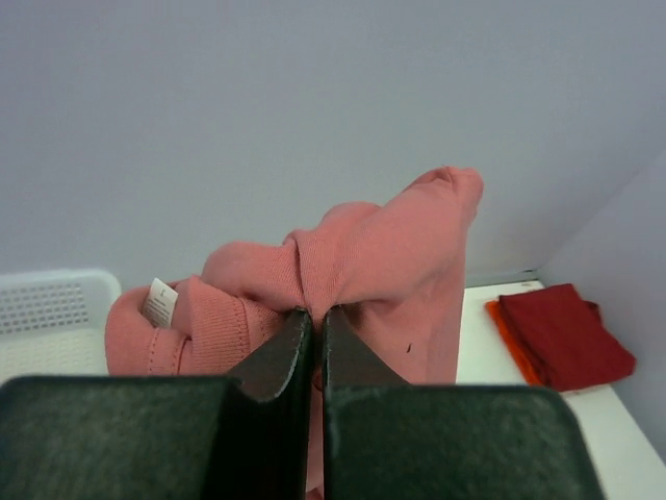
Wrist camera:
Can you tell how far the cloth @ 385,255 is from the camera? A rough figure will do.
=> about 15 centimeters
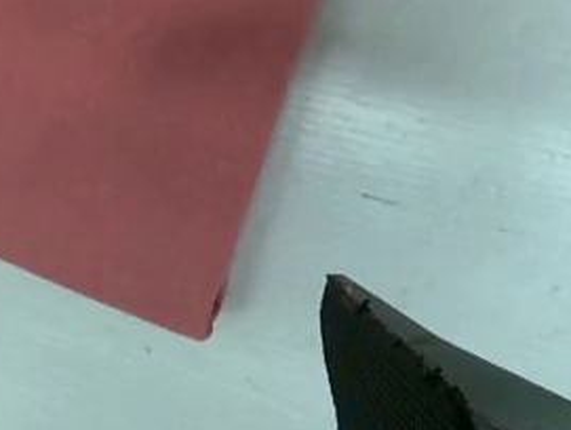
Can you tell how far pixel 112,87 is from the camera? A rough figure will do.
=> about 23 centimeters
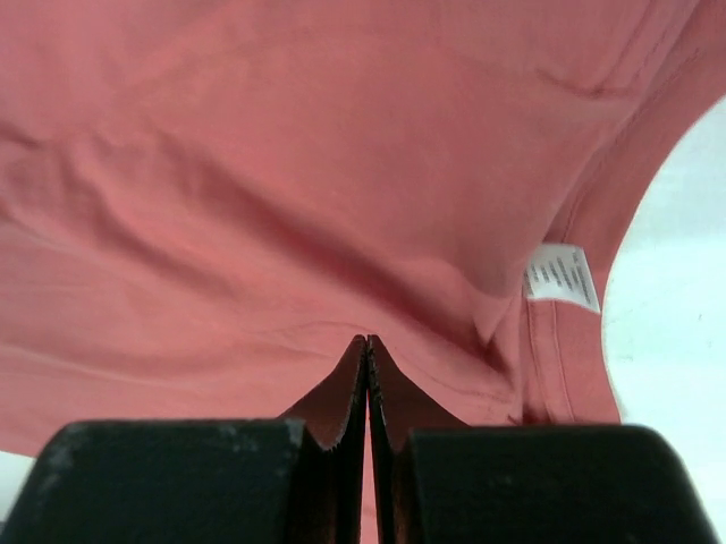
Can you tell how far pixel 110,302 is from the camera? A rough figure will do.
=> about 23 centimeters
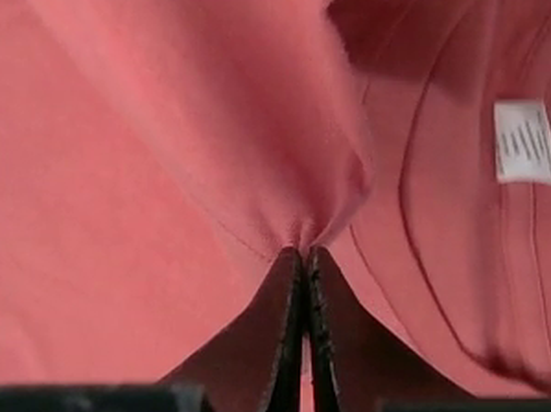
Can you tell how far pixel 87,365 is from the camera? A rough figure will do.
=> about 36 centimeters
